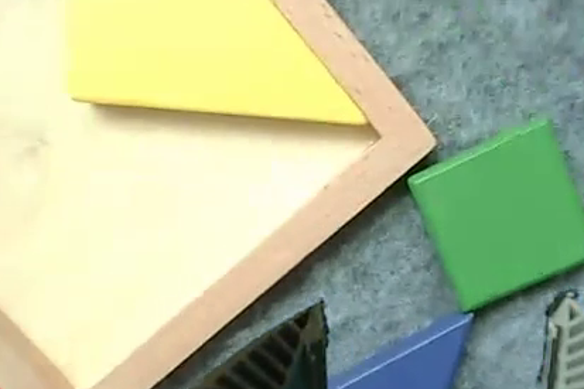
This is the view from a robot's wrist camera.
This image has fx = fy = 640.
Which side of the green square, left or right in the camera view, faces away from the yellow triangle?
right

If this photo were mirrored horizontally, would the green square appear to the right or left of the yellow triangle?
left

After applying np.flipud to the image, which would appear lower, the green square or the yellow triangle?
the yellow triangle

